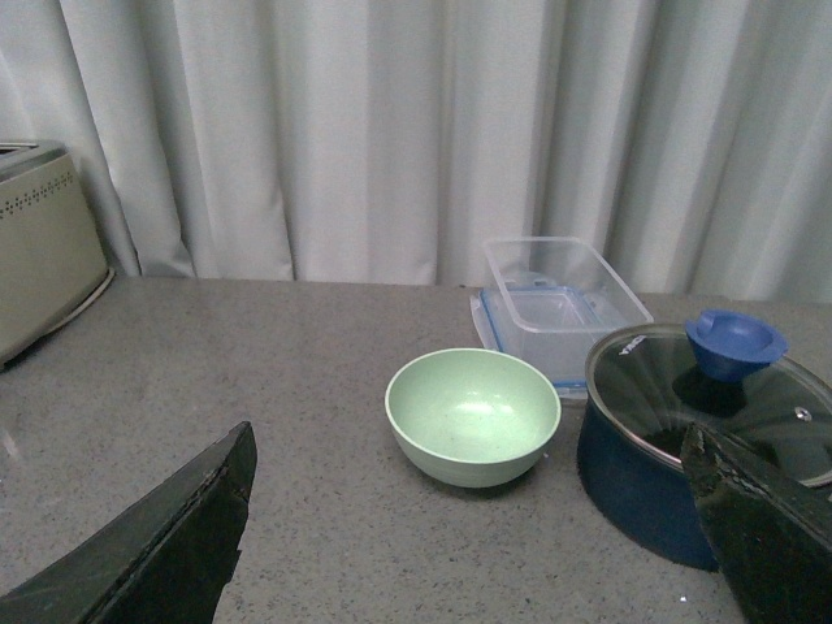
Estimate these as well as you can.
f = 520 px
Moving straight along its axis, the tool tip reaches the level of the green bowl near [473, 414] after 28 cm.
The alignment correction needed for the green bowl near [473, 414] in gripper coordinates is 4 cm to the right and 23 cm down.
